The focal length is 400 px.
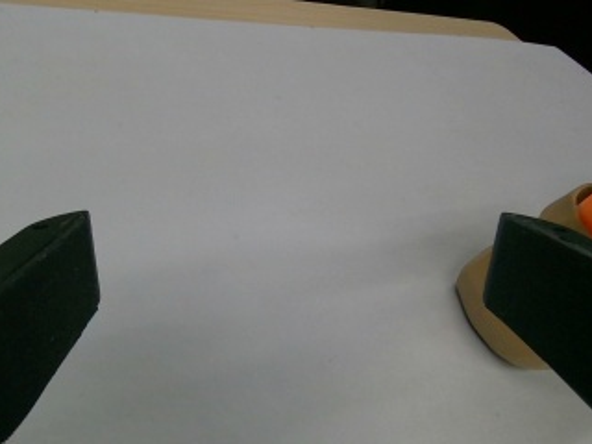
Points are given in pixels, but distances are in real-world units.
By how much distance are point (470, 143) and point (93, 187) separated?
30.1cm

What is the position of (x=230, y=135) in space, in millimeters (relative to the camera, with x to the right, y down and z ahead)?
(-44, -58, 266)

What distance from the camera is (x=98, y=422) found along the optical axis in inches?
5.75

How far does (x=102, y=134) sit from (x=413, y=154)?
0.734 ft

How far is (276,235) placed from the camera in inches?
8.98

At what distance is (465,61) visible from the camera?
45.7 cm

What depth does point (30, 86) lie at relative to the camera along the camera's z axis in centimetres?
23.6

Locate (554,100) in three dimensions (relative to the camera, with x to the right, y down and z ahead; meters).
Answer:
(0.286, -0.135, 0.467)

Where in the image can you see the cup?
[489, 320]

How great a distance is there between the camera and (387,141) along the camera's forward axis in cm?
31.9

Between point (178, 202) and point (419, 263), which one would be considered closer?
point (178, 202)

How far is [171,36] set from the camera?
0.317m

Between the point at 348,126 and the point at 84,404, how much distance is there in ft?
0.828

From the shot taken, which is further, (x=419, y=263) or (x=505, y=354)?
(x=419, y=263)

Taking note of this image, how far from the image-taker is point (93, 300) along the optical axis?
0.086 meters

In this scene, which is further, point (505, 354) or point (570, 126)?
point (570, 126)

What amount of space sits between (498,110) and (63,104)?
38.6cm

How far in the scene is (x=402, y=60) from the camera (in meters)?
0.413
